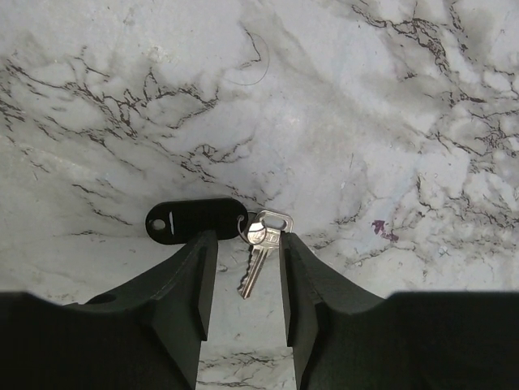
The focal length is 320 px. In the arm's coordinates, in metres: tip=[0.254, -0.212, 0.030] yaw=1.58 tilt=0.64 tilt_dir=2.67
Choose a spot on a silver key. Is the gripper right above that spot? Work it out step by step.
Silver key: pixel (263, 236)
Spot straight below the gripper: (240, 228)
Gap right in the image ~ 0.014 m
Gap up in the image ~ -0.007 m
Image right, in the arm's axes = (cos(yaw), sin(yaw)) = (cos(1.58), sin(1.58)) = (-0.009, 1.000)
Image up, in the arm's axes = (-sin(yaw), cos(yaw)) = (-1.000, -0.009)
Move = gap right * image right + gap up * image up = 0.014 * (-0.009, 1.000) + (-0.007) * (-1.000, -0.009) = (0.007, 0.014) m
New position = tip + move = (0.254, -0.212) + (0.007, 0.014) = (0.261, -0.198) m
Distance to move = sqrt(0.007**2 + 0.014**2) = 0.016 m
Lined up (within 0.02 m)? 0.016 < 0.02, so yes
